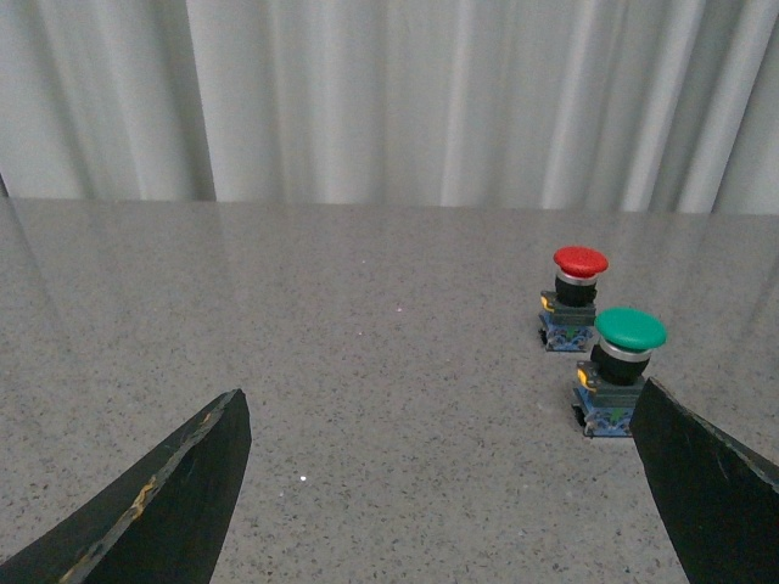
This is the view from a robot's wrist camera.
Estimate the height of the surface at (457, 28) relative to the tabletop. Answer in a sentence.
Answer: Relative to the tabletop, the height of the surface at (457, 28) is 22.1 centimeters.
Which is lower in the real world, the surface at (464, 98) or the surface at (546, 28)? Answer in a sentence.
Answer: The one that's lower is the surface at (464, 98).
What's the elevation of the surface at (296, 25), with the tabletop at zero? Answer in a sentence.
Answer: The surface at (296, 25) is 22.1 centimeters above the tabletop.
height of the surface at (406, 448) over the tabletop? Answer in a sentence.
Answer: Relative to the tabletop, the height of the surface at (406, 448) is 0.0 centimeters.
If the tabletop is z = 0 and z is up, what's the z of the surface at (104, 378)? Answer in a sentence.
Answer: Measured up from the tabletop, the surface at (104, 378) is at 0.0 centimeters.
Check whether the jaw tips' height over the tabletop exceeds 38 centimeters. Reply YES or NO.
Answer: NO.
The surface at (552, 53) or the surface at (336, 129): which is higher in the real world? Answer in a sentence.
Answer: The one that's higher is the surface at (552, 53).
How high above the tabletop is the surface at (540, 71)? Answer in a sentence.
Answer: Relative to the tabletop, the height of the surface at (540, 71) is 17.6 centimeters.
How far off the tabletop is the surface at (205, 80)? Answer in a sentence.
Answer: Relative to the tabletop, the height of the surface at (205, 80) is 15.9 centimeters.
